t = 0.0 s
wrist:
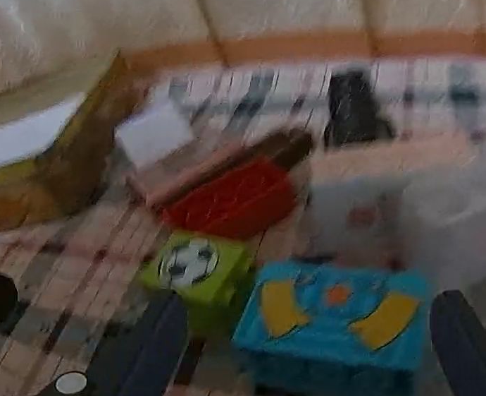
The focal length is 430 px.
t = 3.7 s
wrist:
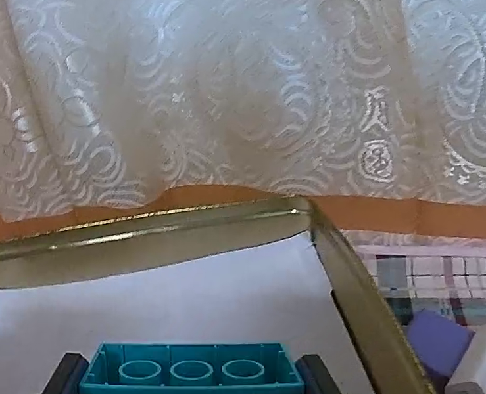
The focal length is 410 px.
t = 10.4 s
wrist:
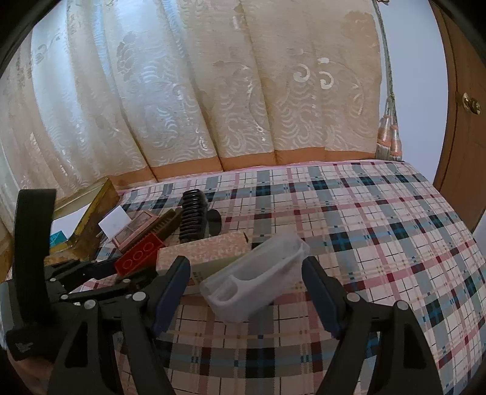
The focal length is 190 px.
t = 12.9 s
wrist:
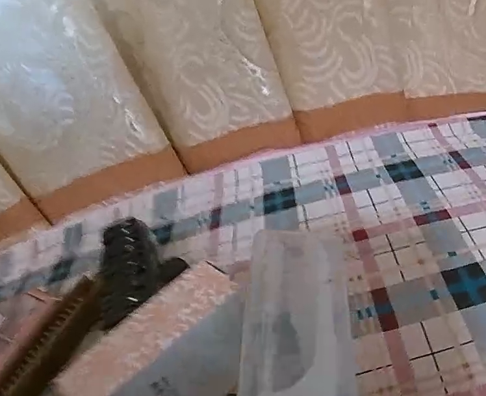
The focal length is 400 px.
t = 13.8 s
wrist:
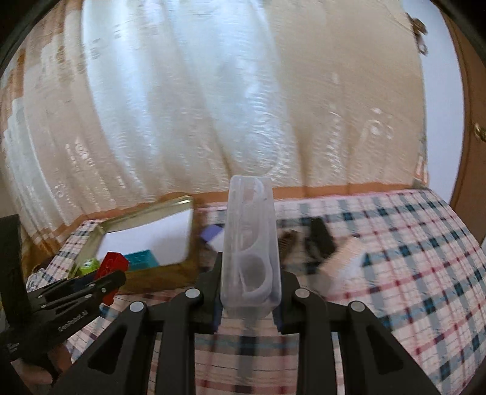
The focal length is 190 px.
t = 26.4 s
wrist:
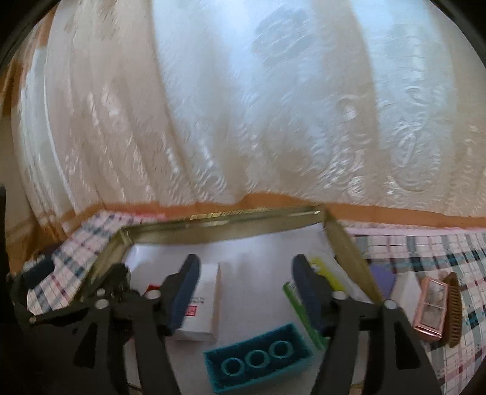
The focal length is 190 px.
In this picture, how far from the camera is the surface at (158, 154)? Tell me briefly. 26.0 centimeters or so.
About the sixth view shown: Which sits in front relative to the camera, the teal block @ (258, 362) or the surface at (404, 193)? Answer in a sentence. That's the teal block @ (258, 362).
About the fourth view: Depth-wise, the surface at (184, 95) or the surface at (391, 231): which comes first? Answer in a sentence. It looks like the surface at (391, 231) is nearer.
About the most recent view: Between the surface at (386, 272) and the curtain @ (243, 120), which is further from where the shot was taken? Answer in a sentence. It's the curtain @ (243, 120).
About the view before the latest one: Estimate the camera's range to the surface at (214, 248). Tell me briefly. Estimated at 27.7 centimeters.
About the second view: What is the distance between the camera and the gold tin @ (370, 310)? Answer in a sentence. The depth is 17.8 centimeters.
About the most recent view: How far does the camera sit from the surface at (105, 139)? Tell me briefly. Roughly 27.6 centimeters from the viewpoint.
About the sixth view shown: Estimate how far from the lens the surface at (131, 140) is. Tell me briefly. Around 27.2 centimeters.
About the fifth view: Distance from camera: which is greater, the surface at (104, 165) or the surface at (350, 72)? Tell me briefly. The surface at (104, 165).
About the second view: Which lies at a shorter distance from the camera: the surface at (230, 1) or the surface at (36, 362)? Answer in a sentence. The surface at (36, 362) is nearer the lens.
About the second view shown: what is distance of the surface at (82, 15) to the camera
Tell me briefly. Somewhere near 24.4 centimeters.
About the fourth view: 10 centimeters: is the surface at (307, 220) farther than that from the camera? Yes.
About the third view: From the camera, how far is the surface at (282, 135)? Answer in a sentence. It's roughly 28.8 centimeters from the lens.
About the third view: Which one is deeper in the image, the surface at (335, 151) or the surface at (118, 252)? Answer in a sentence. The surface at (335, 151) is the farther one.
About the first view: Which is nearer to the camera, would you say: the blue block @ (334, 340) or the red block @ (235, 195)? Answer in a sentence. It looks like the blue block is nearer.
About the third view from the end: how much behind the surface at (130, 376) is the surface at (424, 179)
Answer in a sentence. The surface at (424, 179) is farther by 11.9 centimeters.
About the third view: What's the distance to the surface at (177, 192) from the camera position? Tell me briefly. Roughly 30.5 centimeters.
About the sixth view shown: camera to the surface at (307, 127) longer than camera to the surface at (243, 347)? Yes.
